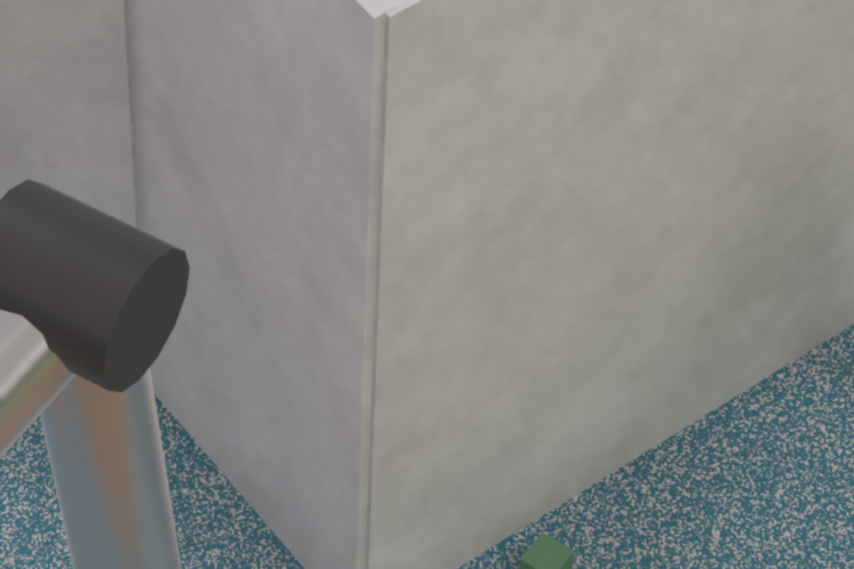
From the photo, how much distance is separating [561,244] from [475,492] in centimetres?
22.9

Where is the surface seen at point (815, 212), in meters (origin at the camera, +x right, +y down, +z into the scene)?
(0.260, -0.048, 2.207)

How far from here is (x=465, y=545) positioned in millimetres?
2211

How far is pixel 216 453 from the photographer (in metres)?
2.260

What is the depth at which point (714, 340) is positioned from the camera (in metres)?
2.242

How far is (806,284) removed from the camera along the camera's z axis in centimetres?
227.4

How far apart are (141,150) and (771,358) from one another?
0.496 meters

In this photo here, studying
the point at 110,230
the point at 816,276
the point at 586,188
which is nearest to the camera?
the point at 110,230

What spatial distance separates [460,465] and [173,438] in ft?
0.828

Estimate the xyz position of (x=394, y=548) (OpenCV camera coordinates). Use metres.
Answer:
(-0.021, 0.172, 2.147)

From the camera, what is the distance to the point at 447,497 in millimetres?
2147

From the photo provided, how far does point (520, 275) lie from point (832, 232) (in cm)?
32.3

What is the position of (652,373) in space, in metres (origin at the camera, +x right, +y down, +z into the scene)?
(0.151, 0.060, 2.215)

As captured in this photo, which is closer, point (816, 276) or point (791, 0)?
point (791, 0)

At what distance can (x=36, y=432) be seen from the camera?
2.284 m

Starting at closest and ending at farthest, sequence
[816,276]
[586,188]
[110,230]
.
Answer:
[110,230]
[586,188]
[816,276]

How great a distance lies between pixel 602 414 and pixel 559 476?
55 mm

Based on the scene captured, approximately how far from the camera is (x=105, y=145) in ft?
6.915

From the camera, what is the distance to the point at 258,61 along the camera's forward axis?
1.880 meters

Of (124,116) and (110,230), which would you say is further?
(124,116)

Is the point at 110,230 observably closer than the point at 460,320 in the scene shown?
Yes

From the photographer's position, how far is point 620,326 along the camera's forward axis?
213.8cm
